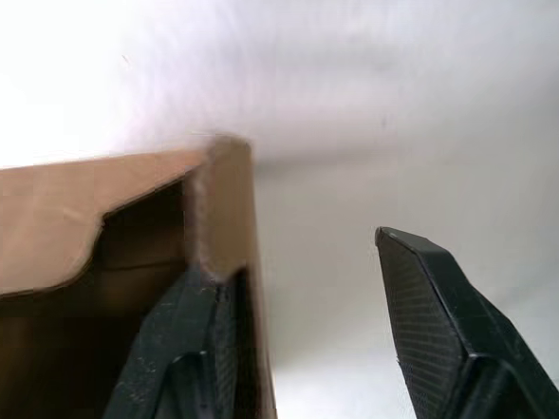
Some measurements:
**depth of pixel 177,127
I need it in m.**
0.158

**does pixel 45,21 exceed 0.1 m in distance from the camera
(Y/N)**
Y

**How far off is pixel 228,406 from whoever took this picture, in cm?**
7.0

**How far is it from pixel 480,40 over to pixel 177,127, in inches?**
5.8

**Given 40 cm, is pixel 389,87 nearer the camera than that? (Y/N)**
Y

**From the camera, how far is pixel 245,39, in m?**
0.161

